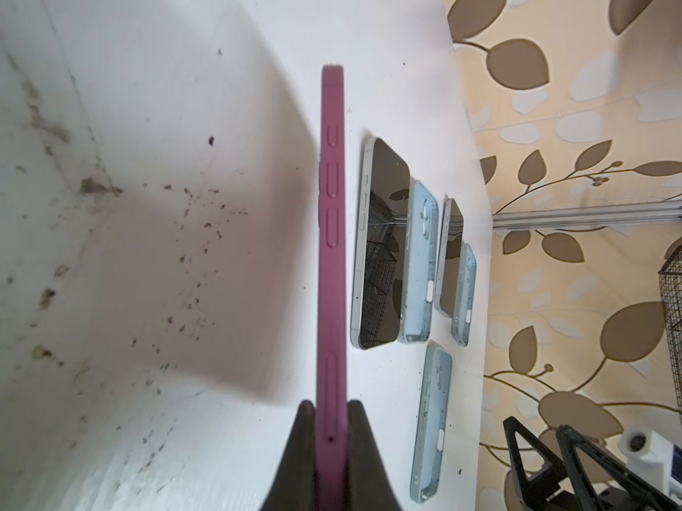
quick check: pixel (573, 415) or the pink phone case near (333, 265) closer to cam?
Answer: the pink phone case near (333, 265)
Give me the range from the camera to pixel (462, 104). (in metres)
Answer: about 0.498 m
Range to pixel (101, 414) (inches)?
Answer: about 3.3 in
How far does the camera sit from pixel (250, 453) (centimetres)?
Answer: about 12.9 cm
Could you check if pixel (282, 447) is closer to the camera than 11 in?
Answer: yes
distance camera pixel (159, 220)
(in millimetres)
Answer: about 98 mm
